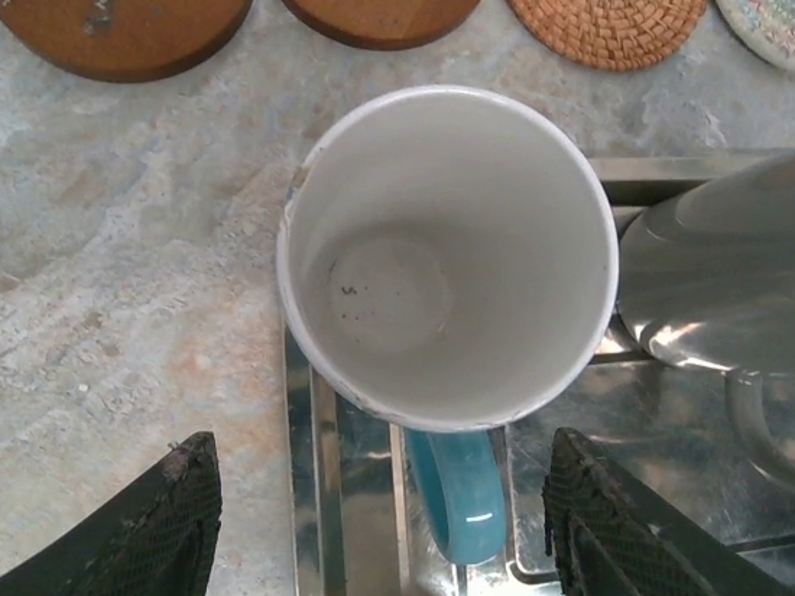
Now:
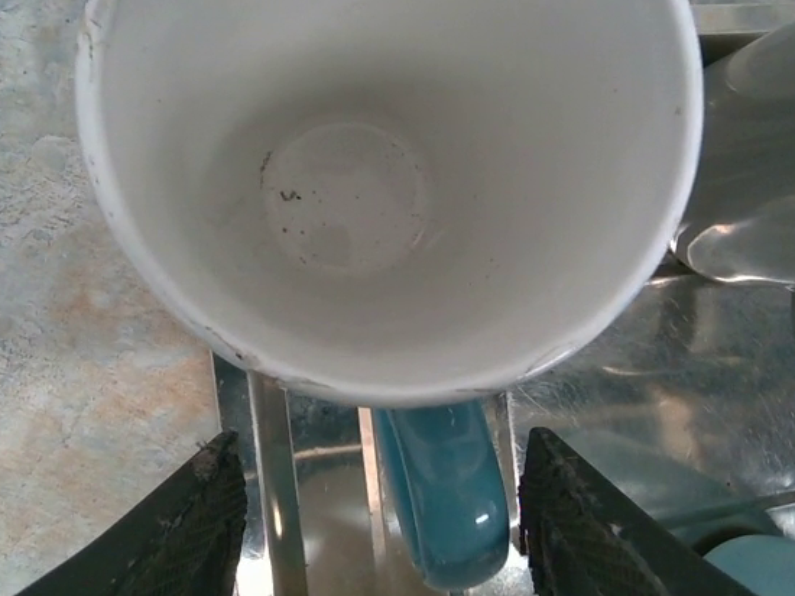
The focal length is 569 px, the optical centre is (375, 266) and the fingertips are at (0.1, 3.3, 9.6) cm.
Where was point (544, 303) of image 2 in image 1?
[526, 376]
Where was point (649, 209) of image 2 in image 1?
[589, 322]
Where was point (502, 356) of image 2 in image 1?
[501, 406]
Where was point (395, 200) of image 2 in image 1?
[426, 296]
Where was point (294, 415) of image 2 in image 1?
[342, 458]
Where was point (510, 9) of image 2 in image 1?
[510, 190]
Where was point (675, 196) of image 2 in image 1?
[602, 316]
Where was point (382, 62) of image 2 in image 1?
[423, 208]
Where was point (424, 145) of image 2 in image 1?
[447, 257]
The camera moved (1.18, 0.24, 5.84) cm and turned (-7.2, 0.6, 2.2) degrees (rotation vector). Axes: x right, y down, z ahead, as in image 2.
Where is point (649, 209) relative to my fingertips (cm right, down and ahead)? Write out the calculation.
In image 1: (589, 322)
Lens distortion: small
Corrected for the turn = (589, 322) rotated by (7.2, -0.6, -2.2) degrees = (582, 242)
Parallax in x = 582 - 649 = -67 px
Pixels from centre = 582 - 375 = 207 px
Depth = (focal length * move right - pixels from centre * move ahead) / parallax = (569 * 1.18 - 207 * 5.84) / (-67) = (671.42 - 1208.88) / (-67) = -537.46 / (-67) = 8.0 cm
Right of the camera = (x - centre x) * depth / focal length = (649 - 375) * 8.0 / 569 = 3.9 cm
Down from the camera = (y - centre y) * depth / focal length = (209 - 266) * 8.0 / 569 = -0.8 cm
Offset = (right, down, depth) - fingertips = (3.9, -0.8, 8.0) - (0.1, 3.3, 9.6) = (3.8, -4.1, -1.6) cm
Would the fingertips close on that exact spot? no
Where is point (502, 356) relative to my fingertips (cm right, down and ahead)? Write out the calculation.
In image 1: (501, 406)
Lens distortion: small
Corrected for the turn = (501, 406) rotated by (7.2, -0.6, -2.2) degrees = (496, 327)
Parallax in y = 327 - 356 = -29 px
Pixels from centre = 327 - 266 = 61 px
Depth = (focal length * move down - pixels from centre * move ahead) / parallax = (569 * 0.24 - 61 * 5.84) / (-29) = (136.56 - 356.24) / (-29) = -219.68 / (-29) = 7.6 cm
Right of the camera = (x - centre x) * depth / focal length = (502 - 375) * 7.6 / 569 = 1.7 cm
Down from the camera = (y - centre y) * depth / focal length = (356 - 266) * 7.6 / 569 = 1.2 cm
Offset = (right, down, depth) - fingertips = (1.7, 1.2, 7.6) - (0.1, 3.3, 9.6) = (1.6, -2.1, -2.0) cm
Would the fingertips close on that exact spot? no
